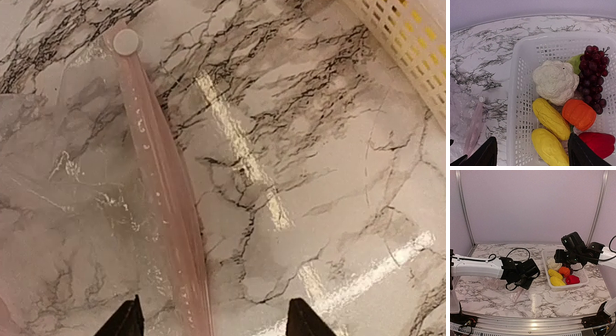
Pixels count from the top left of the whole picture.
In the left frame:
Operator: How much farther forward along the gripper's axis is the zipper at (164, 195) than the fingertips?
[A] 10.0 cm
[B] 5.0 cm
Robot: A
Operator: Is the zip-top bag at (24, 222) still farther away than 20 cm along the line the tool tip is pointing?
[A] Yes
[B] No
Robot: B
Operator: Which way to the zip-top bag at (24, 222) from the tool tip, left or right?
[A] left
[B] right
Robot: A
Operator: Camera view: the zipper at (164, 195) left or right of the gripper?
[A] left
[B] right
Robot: A
